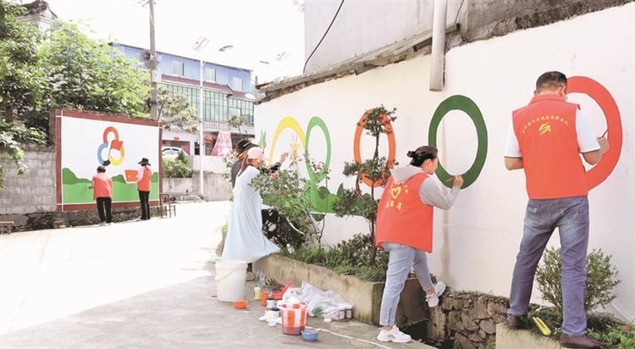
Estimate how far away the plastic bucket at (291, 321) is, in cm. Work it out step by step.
Edge pixels: (294, 303), (294, 335)
Real span: about 31.0 cm
Apparent span = 335 - 303 = 32 px
Focal length: about 540 px
Distance from the camera = focal length * real span / apparent span = 540 * 31.0 / 32 = 523.1 cm
